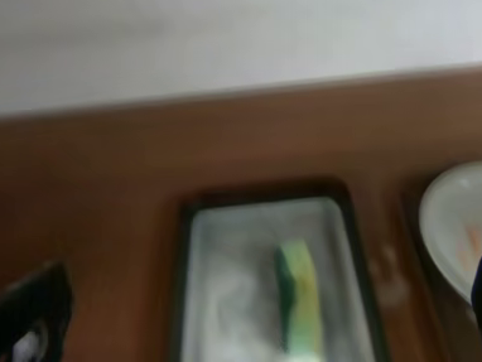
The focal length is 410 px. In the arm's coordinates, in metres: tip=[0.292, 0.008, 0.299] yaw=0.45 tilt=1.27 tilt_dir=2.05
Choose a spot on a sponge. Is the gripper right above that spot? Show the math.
Sponge: at (300, 312)
Where the gripper would land: below the picture
Gap right in the picture ≈ 0.000 m
Gap up in the picture ≈ 0.102 m
Picture right, in the arm's axes = (cos(yaw), sin(yaw)) = (cos(0.45), sin(0.45)) = (0.900, 0.435)
Picture up, in the arm's axes = (-sin(yaw), cos(yaw)) = (-0.435, 0.900)
Move = gap right × picture right + gap up × picture up = 0.000 × (0.900, 0.435) + 0.102 × (-0.435, 0.900) = (-0.044, 0.092) m
Target = tip + move = (0.292, 0.008) + (-0.044, 0.092) = (0.248, 0.100) m
Distance to move = √((-0.044)² + 0.092²) = 0.102 m
Lined up (within 0.02 m)? 0.102 ≥ 0.02, so no
